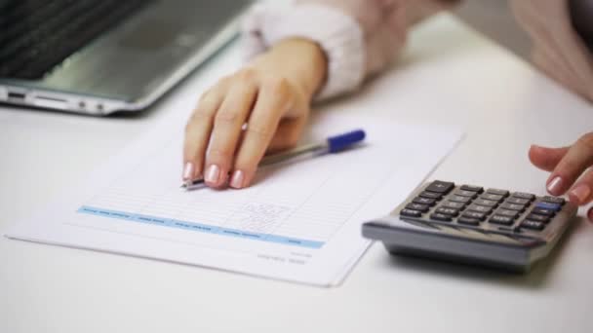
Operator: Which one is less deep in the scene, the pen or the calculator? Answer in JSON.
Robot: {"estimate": "calculator"}
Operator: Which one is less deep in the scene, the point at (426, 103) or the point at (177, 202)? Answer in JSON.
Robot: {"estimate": "point at (177, 202)"}
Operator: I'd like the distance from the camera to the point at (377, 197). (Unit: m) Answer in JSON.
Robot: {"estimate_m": 0.855}
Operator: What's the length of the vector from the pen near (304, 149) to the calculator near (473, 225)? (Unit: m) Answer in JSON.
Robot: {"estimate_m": 0.205}
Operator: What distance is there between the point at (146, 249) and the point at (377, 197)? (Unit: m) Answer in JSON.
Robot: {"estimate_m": 0.165}
